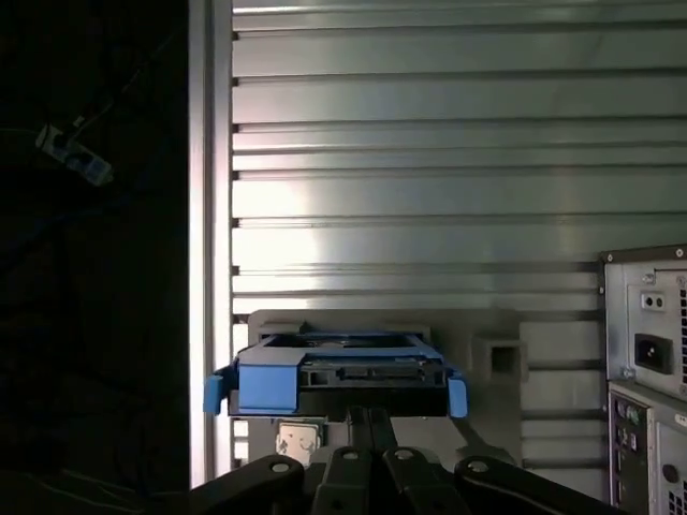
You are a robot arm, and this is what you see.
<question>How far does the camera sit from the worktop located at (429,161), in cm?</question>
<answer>Roughly 34.9 cm</answer>
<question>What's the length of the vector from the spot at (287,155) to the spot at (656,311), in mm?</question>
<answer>Roughly 300 mm</answer>
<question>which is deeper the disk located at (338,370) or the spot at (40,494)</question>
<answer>The spot at (40,494)</answer>
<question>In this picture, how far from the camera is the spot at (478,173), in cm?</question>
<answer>Roughly 34.7 cm</answer>
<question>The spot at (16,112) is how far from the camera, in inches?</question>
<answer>Roughly 46.8 in</answer>
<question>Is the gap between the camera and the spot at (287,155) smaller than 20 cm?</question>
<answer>No</answer>
